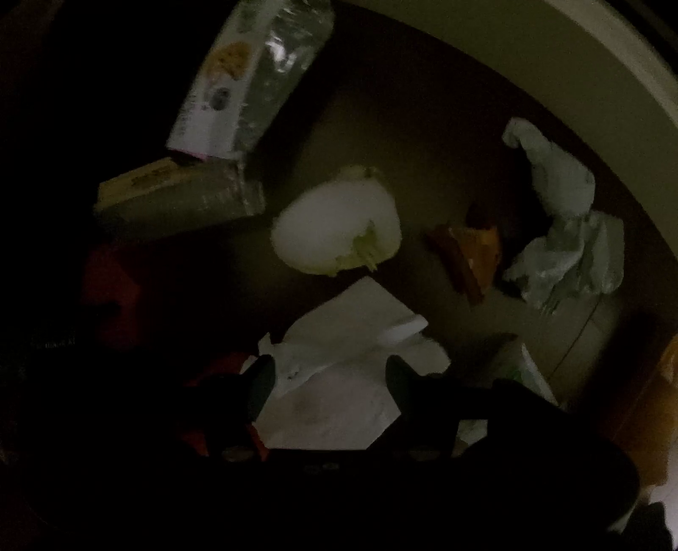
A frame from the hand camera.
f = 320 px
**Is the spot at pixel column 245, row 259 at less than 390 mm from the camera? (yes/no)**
Yes.

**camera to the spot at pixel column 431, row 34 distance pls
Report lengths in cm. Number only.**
21.4

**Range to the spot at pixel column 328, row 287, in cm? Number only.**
26.6

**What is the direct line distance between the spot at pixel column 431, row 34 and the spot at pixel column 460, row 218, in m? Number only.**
0.181

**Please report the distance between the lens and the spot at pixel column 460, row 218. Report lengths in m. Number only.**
0.246

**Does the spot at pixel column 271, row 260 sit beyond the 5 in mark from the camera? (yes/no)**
Yes.

